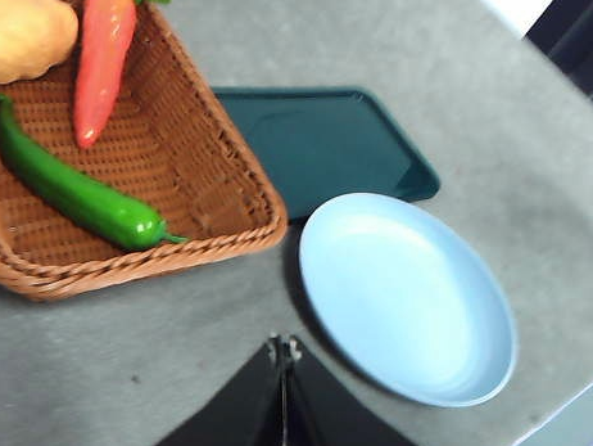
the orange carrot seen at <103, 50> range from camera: 44.2 cm
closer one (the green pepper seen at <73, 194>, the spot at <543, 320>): the green pepper seen at <73, 194>
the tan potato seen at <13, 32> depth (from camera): 40.3 cm
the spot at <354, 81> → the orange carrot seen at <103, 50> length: 34.2 cm
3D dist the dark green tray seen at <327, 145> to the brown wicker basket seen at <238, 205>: 20.2 cm
